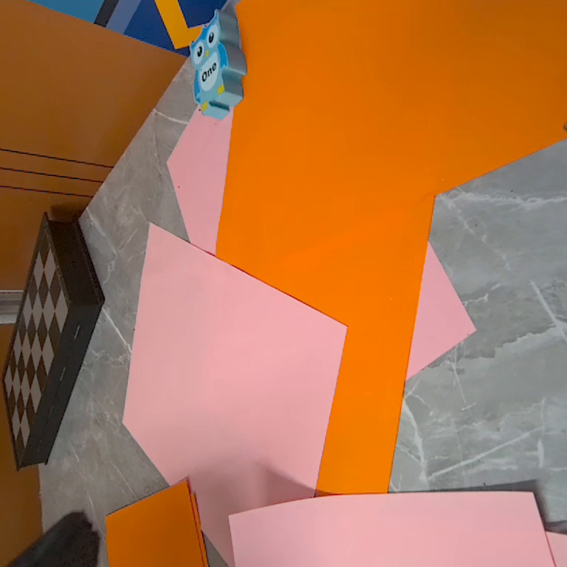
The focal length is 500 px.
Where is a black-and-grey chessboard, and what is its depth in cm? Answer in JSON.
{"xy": [61, 305], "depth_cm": 59.6}
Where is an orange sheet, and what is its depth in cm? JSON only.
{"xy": [430, 24], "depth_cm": 27.6}
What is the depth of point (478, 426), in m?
0.246
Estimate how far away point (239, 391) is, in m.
0.392
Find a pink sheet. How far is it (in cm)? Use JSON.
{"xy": [233, 372], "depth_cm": 39.7}
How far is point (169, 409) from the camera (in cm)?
47.3
